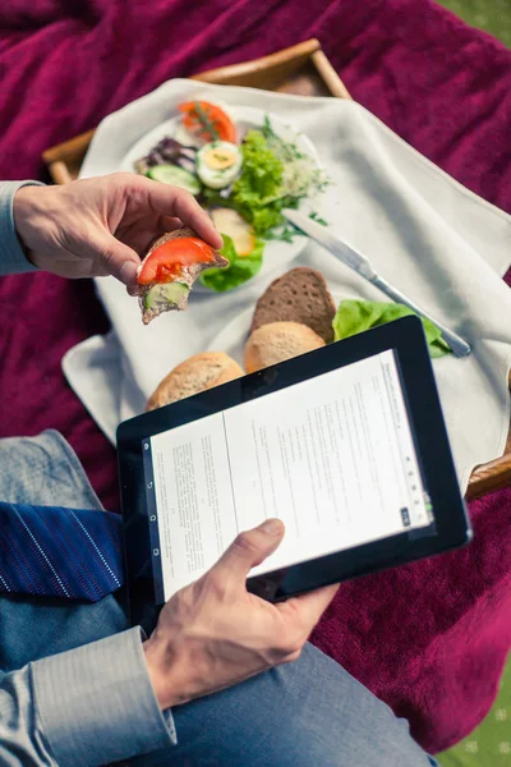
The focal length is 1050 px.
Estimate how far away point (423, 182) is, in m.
1.025
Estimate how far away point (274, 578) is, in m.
0.743
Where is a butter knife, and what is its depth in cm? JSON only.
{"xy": [369, 274], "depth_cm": 94.2}
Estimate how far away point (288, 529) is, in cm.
75.0
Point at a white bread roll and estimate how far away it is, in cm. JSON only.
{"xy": [194, 377], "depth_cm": 90.0}
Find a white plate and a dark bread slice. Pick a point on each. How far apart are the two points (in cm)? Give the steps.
White plate: pixel (243, 124), depth ~ 103.8 cm
Dark bread slice: pixel (183, 278), depth ~ 78.7 cm
Offset in the image plane ~ 18.1 cm
Depth offset = 103.8 - 78.7 = 25.1 cm
Distance = sqrt(offset in the image plane**2 + depth offset**2) = sqrt(18.1**2 + 25.1**2) = 30.9 cm
